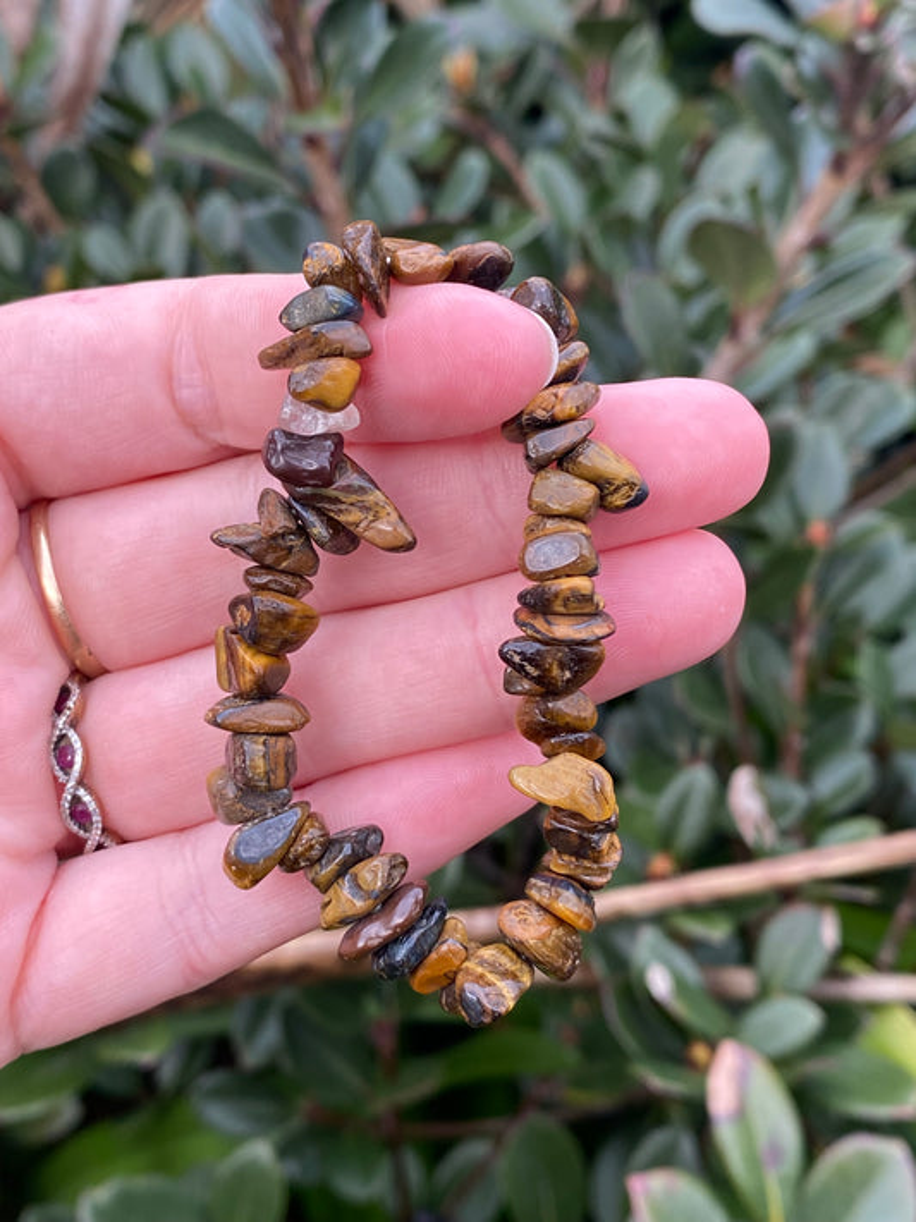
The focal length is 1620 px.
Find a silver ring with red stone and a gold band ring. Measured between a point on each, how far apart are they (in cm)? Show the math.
Silver ring with red stone: pixel (73, 769), depth ≈ 18.5 cm
Gold band ring: pixel (57, 597), depth ≈ 18.6 cm
Difference across the image ≈ 2.0 cm
Depth difference = 18.6 - 18.5 = 0.1 cm
Total distance = √(difference across the image² + depth difference²) = √(2.0² + 0.1²) = 2.0 cm
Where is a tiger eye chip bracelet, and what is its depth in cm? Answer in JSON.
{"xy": [530, 655], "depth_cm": 16.6}
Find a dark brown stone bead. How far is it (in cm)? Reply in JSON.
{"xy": [361, 507], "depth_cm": 16.9}
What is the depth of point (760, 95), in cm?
19.5
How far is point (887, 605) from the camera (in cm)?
20.1
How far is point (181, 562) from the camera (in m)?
0.18
